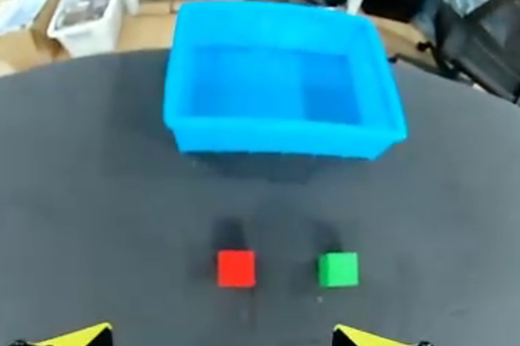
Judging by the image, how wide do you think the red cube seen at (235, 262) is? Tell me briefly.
Roughly 0.031 m.
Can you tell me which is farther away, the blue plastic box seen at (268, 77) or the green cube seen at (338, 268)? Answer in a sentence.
The blue plastic box sits farther back.
